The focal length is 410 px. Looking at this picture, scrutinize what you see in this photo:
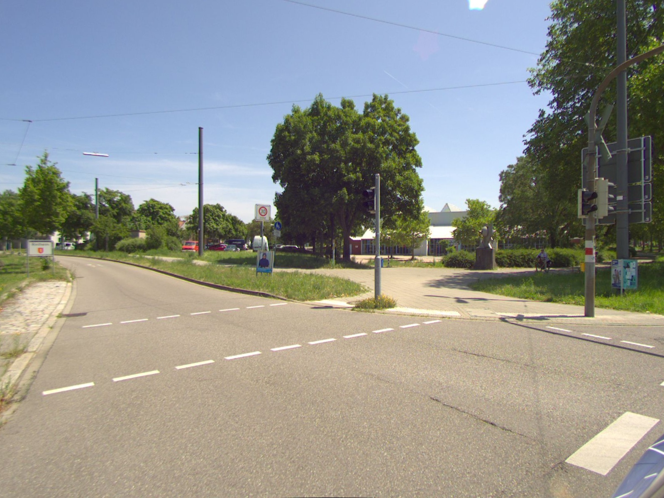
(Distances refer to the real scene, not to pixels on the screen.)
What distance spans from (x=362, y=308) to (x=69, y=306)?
25.2ft

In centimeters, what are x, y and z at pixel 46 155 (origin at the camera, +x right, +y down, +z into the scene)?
(-1639, -515, 2353)

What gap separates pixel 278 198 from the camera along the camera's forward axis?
104ft

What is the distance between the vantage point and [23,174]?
73.5 ft

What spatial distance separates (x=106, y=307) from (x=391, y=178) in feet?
70.5

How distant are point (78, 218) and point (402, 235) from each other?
2147 inches

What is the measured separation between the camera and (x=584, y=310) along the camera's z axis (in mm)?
10054

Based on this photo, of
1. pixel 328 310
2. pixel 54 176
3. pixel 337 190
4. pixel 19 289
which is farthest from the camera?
pixel 337 190

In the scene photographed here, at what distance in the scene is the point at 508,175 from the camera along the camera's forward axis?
45050 mm

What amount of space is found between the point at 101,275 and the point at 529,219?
129ft

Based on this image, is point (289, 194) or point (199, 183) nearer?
point (289, 194)

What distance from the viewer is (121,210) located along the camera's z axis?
237ft

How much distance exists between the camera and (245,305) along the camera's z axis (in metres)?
10.4

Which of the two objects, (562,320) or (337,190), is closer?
(562,320)

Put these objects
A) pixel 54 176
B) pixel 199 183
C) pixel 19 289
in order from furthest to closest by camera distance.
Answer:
1. pixel 199 183
2. pixel 54 176
3. pixel 19 289

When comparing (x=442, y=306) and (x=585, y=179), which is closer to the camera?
(x=442, y=306)

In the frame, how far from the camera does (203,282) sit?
15908 mm

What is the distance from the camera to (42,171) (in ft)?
76.3

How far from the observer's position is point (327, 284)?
1378 centimetres

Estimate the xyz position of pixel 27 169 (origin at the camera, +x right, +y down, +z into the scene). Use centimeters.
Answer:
(-1685, -423, 2273)

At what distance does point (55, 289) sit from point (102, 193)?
6645cm

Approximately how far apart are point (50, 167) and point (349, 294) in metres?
20.6

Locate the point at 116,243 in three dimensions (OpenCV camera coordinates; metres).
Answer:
(-30.22, -0.74, 57.76)
